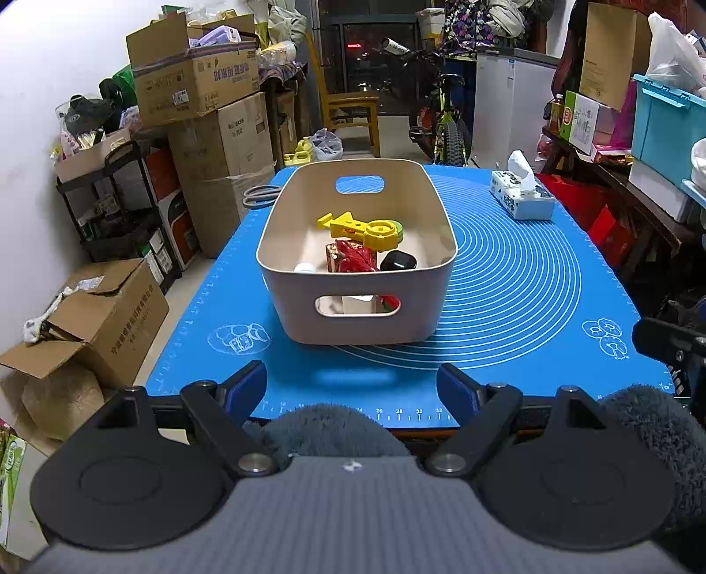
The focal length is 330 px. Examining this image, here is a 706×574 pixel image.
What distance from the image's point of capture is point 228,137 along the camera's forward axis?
1.011m

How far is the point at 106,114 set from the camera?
82.1 centimetres

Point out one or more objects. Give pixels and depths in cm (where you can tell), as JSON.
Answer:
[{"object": "blue mat", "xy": [508, 287], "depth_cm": 43.3}, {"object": "red packet", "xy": [355, 258], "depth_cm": 38.2}, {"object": "white cap", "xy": [306, 268]}, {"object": "black case", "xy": [398, 263]}, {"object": "beige plastic bin", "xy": [353, 327], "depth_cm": 34.1}, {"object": "tissue box", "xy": [523, 197], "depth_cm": 54.9}]

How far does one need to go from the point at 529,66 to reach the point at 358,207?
1.397 meters

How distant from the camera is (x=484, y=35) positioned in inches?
62.08

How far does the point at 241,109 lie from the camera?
1039mm

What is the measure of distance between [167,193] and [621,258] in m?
1.653

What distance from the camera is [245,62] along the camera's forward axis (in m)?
1.006

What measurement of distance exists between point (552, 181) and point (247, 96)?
1252 mm

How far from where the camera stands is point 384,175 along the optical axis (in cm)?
52.0

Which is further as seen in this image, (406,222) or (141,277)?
(141,277)

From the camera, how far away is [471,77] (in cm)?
182.0

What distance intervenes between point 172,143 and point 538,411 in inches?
51.13

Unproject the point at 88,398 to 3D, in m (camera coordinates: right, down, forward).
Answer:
(-0.763, 0.315, 0.679)

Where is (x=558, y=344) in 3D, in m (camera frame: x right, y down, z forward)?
(0.255, 0.069, 0.350)

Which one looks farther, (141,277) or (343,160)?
(141,277)

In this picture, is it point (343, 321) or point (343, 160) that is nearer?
point (343, 321)

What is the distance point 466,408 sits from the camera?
0.348 ft
